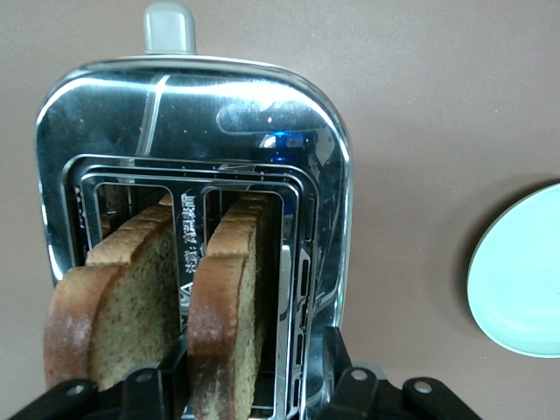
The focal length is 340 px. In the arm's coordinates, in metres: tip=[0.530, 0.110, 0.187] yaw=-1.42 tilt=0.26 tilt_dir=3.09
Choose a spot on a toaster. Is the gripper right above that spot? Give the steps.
Toaster: at (201, 130)
Spot straight below the gripper: (263, 325)
Error right in the picture ≈ -0.022 m
Error up in the picture ≈ 0.099 m
Picture right, in the arm's axes = (cos(yaw), sin(yaw)) = (cos(-1.42), sin(-1.42)) = (0.150, -0.989)
Picture up, in the arm's axes = (-sin(yaw), cos(yaw)) = (0.989, 0.150)
Move = error right · picture right + error up · picture up = -0.022 · (0.150, -0.989) + 0.099 · (0.989, 0.150) = (0.095, 0.037) m
Target = tip + move = (0.530, 0.110) + (0.095, 0.037) = (0.625, 0.147) m
Distance to move = √(0.095² + 0.037²) = 0.102 m
Lined up (within 0.02 m)? 0.102 ≥ 0.02, so no
